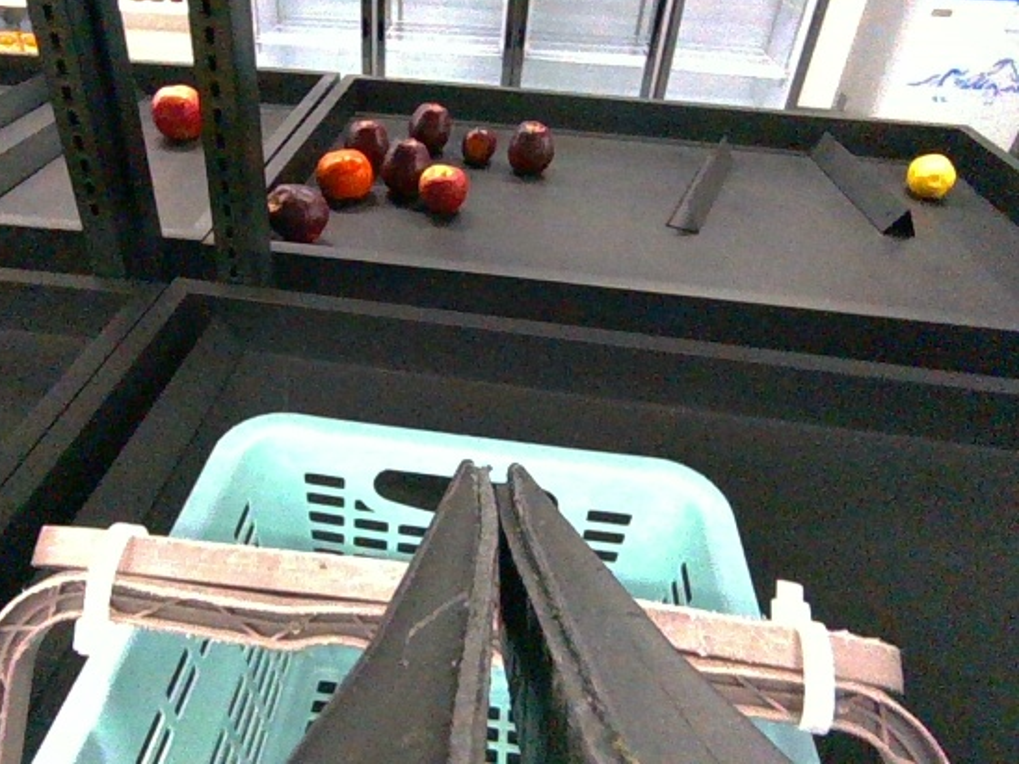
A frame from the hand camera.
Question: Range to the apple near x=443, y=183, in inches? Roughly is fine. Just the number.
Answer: 43

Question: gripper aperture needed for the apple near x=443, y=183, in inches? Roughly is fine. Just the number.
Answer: 3

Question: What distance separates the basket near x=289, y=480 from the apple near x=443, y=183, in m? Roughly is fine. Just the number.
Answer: 0.74

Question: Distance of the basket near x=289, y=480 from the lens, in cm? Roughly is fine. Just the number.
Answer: 43

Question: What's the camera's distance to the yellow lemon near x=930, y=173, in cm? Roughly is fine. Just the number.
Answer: 123

